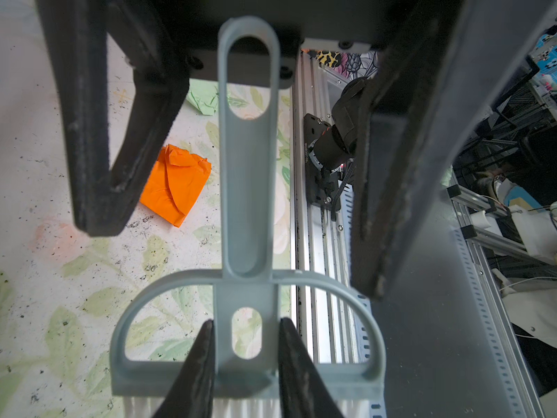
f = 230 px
Range to the spot at (49, 207)? Report lengths in inches. 9 inches.
Checking: how far is the spot at (337, 193) from my camera right now? Report lengths in inches. 18 inches.
How far is the spot at (232, 129) from me, looking through this camera? Report lengths in inches. 3 inches.
